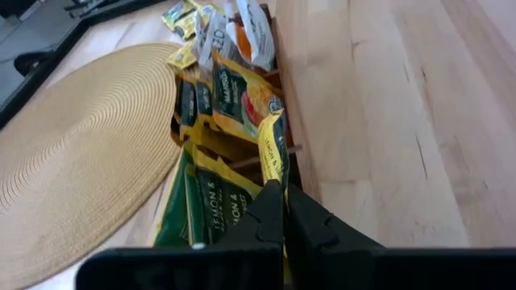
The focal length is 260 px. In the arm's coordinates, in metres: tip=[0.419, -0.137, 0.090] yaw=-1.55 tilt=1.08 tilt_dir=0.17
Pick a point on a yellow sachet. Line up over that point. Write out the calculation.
Yellow sachet: at (272, 153)
Where the gripper would land: (307, 254)
Error right in the image ≈ -0.003 m
Error up in the image ≈ 0.017 m
Image right, in the arm's axes = (cos(yaw), sin(yaw)) = (cos(-1.55), sin(-1.55)) = (0.021, -1.000)
Image up, in the arm's axes = (-sin(yaw), cos(yaw)) = (1.000, 0.021)
Move = error right × image right + error up × image up = -0.003 × (0.021, -1.000) + 0.017 × (1.000, 0.021) = (0.017, 0.003) m
New position = tip + move = (0.419, -0.137) + (0.017, 0.003) = (0.436, -0.134) m
Length of the move = √(0.017² + 0.003²) = 0.017 m
Already lined up (within 0.02 m)? 0.017 < 0.02, so yes
